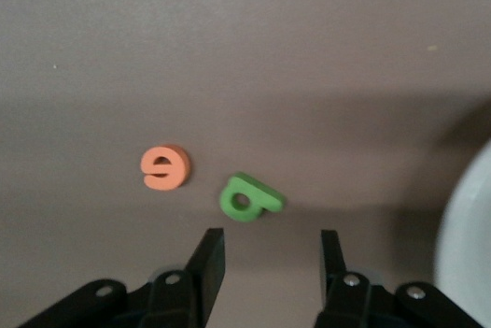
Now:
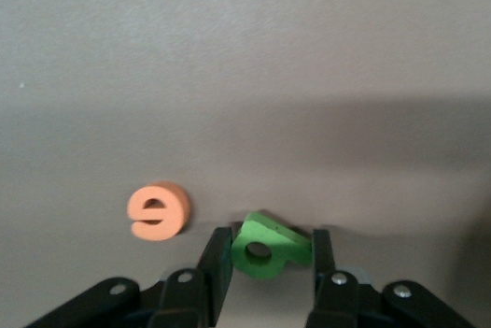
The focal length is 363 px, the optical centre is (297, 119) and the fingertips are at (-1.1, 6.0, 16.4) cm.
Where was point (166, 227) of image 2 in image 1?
[171, 180]
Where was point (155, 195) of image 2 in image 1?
[163, 154]
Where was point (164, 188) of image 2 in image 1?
[170, 149]
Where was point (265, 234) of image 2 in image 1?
[247, 188]
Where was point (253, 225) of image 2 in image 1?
[238, 181]
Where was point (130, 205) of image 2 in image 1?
[142, 161]
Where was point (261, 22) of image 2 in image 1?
[246, 17]
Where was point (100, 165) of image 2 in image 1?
[118, 131]
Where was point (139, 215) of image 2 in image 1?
[150, 170]
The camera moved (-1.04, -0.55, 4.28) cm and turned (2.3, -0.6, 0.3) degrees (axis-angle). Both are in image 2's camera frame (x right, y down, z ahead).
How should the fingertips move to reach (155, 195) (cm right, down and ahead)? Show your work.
Same point in image 1: (163, 154)
Lens distortion: small
Without the rotation = (163, 154) rotated by (-2.3, 0.6, -0.3) degrees = (167, 169)
Parallax in y = 169 - 195 = -26 px
Pixels from centre = 169 - 119 = 50 px
Depth = (focal length * move down - pixels from centre * move ahead) / parallax = (363 * (-0.55) - 50 * 4.28) / (-26) = (-199.65 - 214) / (-26) = -413.65 / (-26) = 15.9 cm
Right of the camera = (x - centre x) * depth / focal length = (155 - 297) * 15.9 / 363 = -6.2 cm
Down from the camera = (y - centre y) * depth / focal length = (195 - 119) * 15.9 / 363 = 3.3 cm
Offset = (right, down, depth) - fingertips = (-6.2, 3.3, 15.9) - (-1.1, 6.0, 16.4) = (-5.1, -2.7, -0.5) cm
Between the fingers? no
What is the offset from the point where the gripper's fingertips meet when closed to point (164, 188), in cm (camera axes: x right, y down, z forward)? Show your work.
Same point in image 1: (170, 149)
Lens distortion: small
Without the rotation = (170, 149) rotated by (-2.3, 0.6, -0.3) degrees = (174, 164)
Parallax in y = 164 - 188 = -24 px
Pixels from centre = 164 - 119 = 45 px
Depth = (focal length * move down - pixels from centre * move ahead) / parallax = (363 * (-0.55) - 45 * 4.28) / (-24) = (-199.65 - 192.6) / (-24) = -392.25 / (-24) = 16.3 cm
Right of the camera = (x - centre x) * depth / focal length = (164 - 297) * 16.3 / 363 = -6.0 cm
Down from the camera = (y - centre y) * depth / focal length = (188 - 119) * 16.3 / 363 = 3.1 cm
Offset = (right, down, depth) - fingertips = (-6.0, 3.1, 16.3) - (-1.1, 6.0, 16.4) = (-4.9, -2.9, -0.1) cm
Between the fingers? no
